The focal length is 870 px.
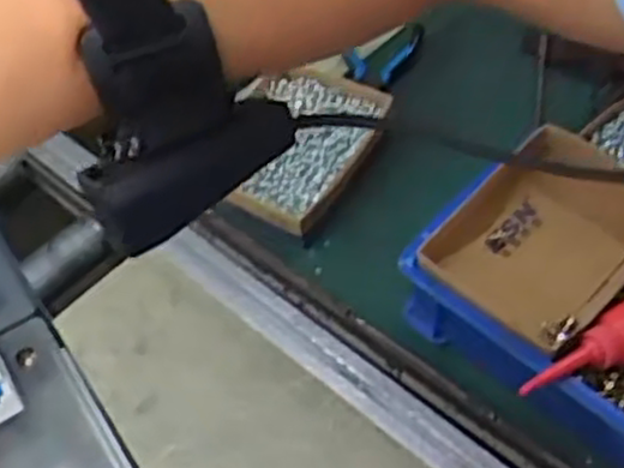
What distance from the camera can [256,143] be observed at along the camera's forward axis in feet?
0.960

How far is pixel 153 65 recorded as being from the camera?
0.773 ft

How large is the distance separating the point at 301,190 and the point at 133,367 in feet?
0.759

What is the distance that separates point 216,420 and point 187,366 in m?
0.056

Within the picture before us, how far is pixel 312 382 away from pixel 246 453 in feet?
0.270

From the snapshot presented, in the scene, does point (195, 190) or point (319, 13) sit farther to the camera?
point (195, 190)

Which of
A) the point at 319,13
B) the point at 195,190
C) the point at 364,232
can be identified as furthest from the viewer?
the point at 364,232

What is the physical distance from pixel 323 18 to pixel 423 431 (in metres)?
0.504

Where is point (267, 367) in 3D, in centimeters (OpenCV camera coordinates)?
(-3.9, 11.6, 75.7)

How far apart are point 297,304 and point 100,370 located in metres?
0.180

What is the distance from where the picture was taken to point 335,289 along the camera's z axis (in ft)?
2.567

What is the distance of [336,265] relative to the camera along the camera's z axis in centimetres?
79.5

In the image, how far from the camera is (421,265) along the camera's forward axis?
680mm

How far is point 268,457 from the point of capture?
2.314 feet

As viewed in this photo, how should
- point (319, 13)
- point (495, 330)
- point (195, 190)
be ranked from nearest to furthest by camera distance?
point (319, 13) → point (195, 190) → point (495, 330)

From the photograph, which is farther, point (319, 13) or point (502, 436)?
point (502, 436)

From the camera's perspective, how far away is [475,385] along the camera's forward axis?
27.75 inches

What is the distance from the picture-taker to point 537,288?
0.692 m

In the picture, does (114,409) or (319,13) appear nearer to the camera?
(319,13)

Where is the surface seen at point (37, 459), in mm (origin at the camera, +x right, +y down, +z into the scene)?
(-132, 108, 423)

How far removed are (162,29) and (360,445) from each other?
1.741ft

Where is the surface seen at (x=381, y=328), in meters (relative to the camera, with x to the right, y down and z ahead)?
(0.060, 0.082, 0.757)

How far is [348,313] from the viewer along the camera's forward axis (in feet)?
2.479
